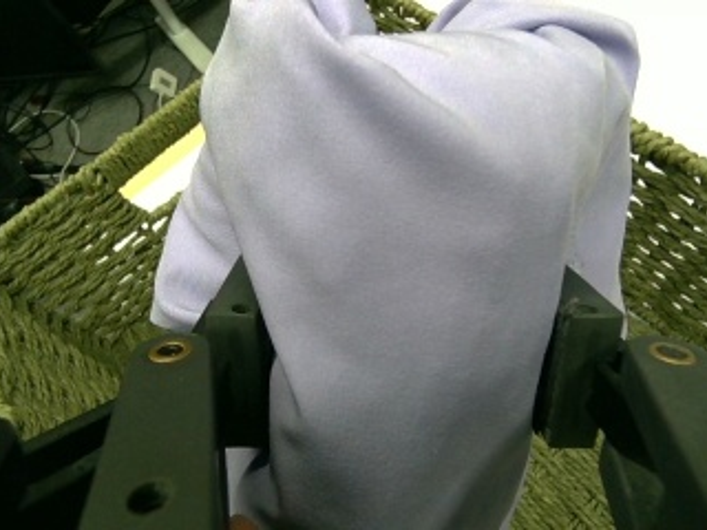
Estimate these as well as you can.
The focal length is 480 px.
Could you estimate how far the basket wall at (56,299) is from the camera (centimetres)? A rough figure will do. It's 28 centimetres away.
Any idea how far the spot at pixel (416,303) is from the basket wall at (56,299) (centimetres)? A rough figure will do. Somewhere around 27 centimetres.
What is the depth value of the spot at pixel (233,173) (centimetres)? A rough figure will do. Its depth is about 8 centimetres.
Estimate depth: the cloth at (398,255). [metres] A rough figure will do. Around 0.07 metres.
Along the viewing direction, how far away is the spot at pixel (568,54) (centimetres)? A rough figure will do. It's roughly 8 centimetres from the lens.
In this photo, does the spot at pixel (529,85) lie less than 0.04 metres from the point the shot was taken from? No
